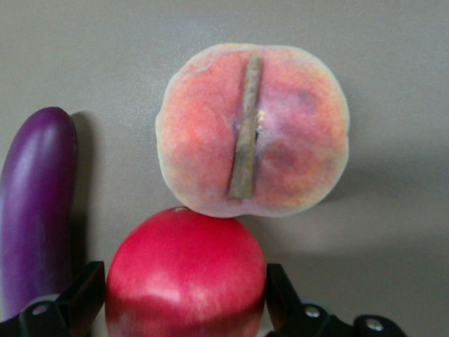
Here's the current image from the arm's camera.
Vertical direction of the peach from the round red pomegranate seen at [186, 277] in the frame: up
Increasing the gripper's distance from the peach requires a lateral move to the left.
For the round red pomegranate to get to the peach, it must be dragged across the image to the right.
